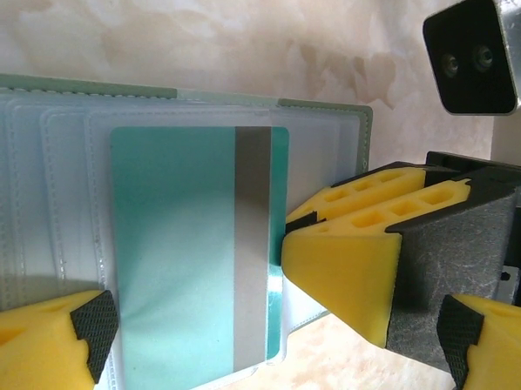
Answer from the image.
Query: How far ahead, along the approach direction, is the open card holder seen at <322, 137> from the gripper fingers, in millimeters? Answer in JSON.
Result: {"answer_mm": 76}
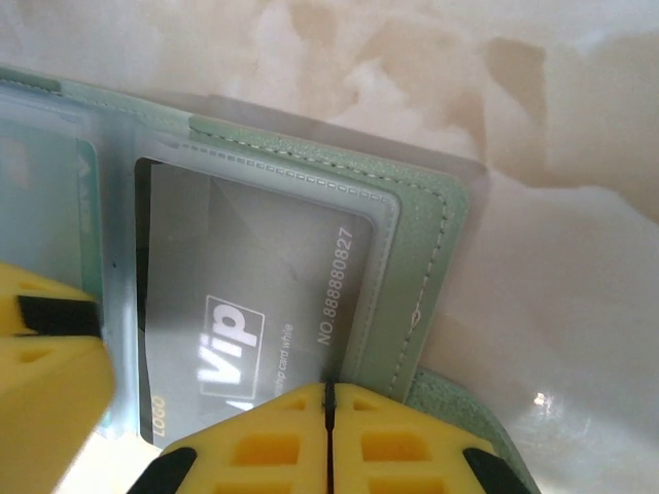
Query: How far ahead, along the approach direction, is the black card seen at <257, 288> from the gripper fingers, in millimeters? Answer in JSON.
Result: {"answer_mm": 9}
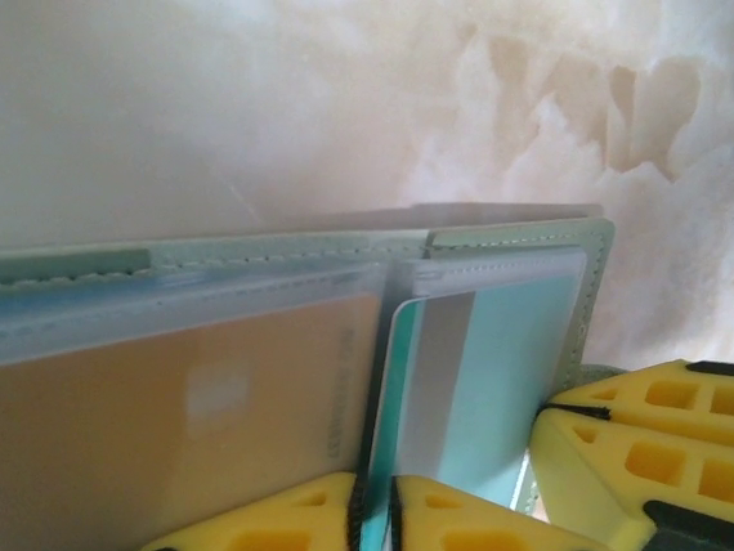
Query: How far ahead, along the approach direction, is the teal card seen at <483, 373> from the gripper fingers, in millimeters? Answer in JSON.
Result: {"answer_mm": 19}
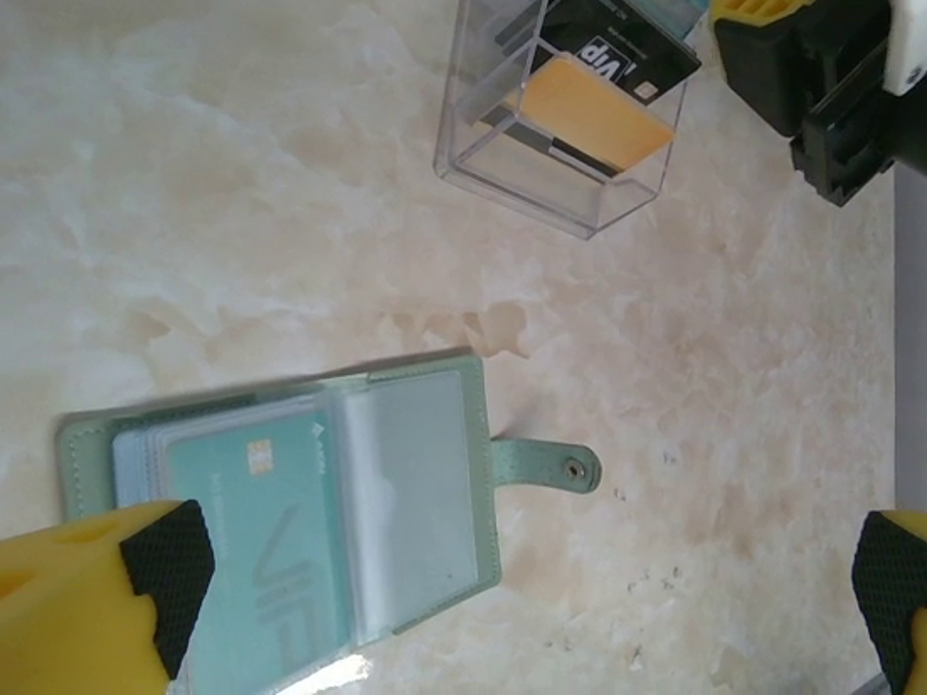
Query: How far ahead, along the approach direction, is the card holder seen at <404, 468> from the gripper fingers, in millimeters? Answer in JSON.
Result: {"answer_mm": 138}
